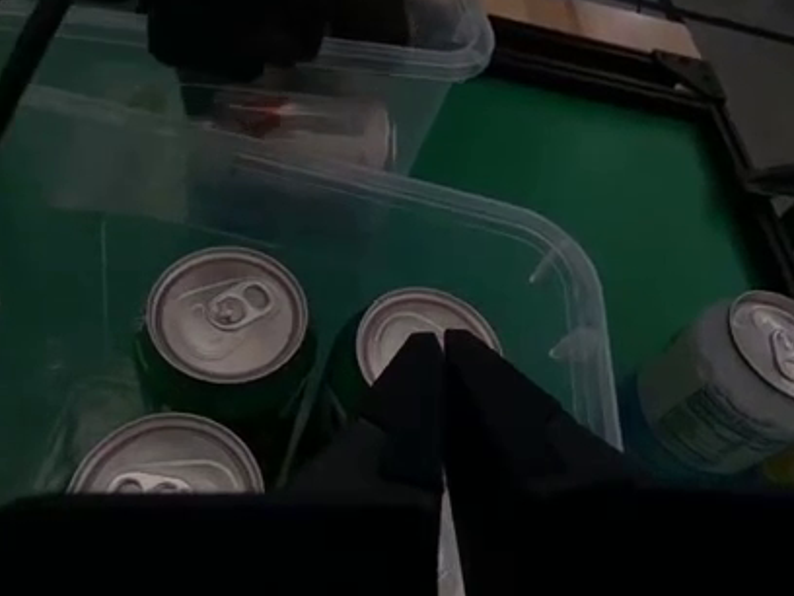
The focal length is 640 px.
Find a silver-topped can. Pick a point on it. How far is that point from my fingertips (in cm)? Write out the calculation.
Where the fingertips would meet: pixel (424, 358), depth ≈ 10.9 cm
Silver-topped can: pixel (170, 452), depth ≈ 18.6 cm
Forward = object depth - fingertip depth = 18.6 - 10.9 = 7.7 cm
Right of the fingertips ≈ -6.7 cm
Down from the fingertips ≈ 4.1 cm
Total distance = sqrt(forward^2 + right^2 + down^2) = sqrt(7.7^2 + (-6.7)^2 + 4.1^2) = 11.0 cm
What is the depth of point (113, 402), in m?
0.31
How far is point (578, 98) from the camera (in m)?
0.57
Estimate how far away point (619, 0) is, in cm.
270.8
